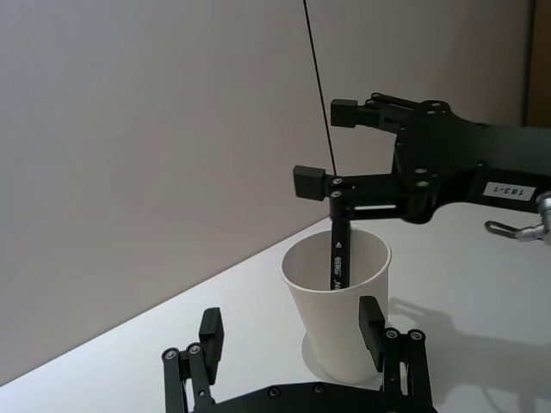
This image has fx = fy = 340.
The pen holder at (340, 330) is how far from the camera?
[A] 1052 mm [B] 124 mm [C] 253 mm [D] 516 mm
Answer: C
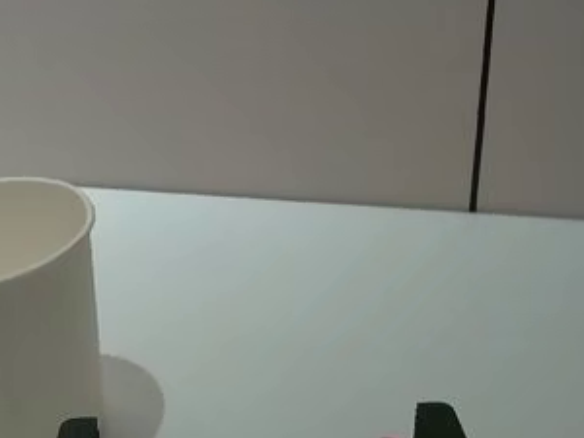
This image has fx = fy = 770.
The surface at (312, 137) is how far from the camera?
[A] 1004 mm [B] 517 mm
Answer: B
